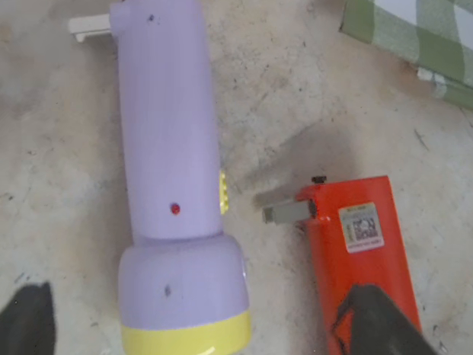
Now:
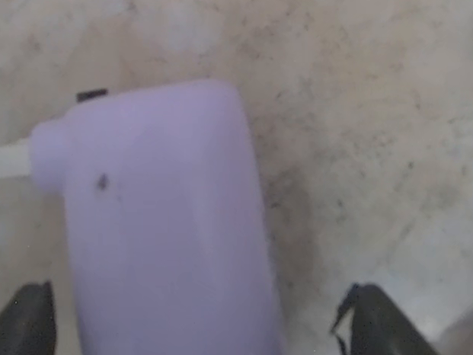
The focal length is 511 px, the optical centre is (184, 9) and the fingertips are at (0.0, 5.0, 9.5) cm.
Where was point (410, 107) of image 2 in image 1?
[268, 39]
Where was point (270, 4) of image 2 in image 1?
out of view
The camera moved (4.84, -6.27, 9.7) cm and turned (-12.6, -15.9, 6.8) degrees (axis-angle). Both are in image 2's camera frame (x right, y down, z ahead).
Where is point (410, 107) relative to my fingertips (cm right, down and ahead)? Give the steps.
In image 1: (268, 39)
Lens distortion: small
With the camera's turn undone = (268, 39) rotated by (12.6, 15.9, -6.8) degrees = (424, -98)
Disparity in y = -98 − 107 = -205 px
Pixels from centre = -98 − 9 = -107 px
Depth = (focal length × move down − pixels from centre × move ahead) / disparity = (511 × (-6.27) − (-107) × 9.7) / (-205) = (-3203.97 − (-1037.9)) / (-205) = -2166.07 / (-205) = 10.6 cm
Right of the camera ≈ 4.6 cm
Down from the camera ≈ 1.8 cm
From the fingertips = (right, down, depth) − fingertips = (4.6, 1.8, 10.6) − (0.0, 5.0, 9.5) = (4.6, -3.2, 1.1) cm
Between the fingers? no
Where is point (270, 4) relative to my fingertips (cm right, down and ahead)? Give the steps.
In image 1: out of view, so can't triangulate
Estimated depth ≈ 11.0 cm
Right of the camera = (x − centre x) × depth / focal length = (270 − 184) × 11.0 / 511 = 1.9 cm
Down from the camera = (y − centre y) × depth / focal length = (4 − 9) × 11.0 / 511 = -0.1 cm
From the fingertips = (right, down, depth) − fingertips = (1.9, -0.1, 11.0) − (0.0, 5.0, 9.5) = (1.9, -5.1, 1.5) cm
Between the fingers? no
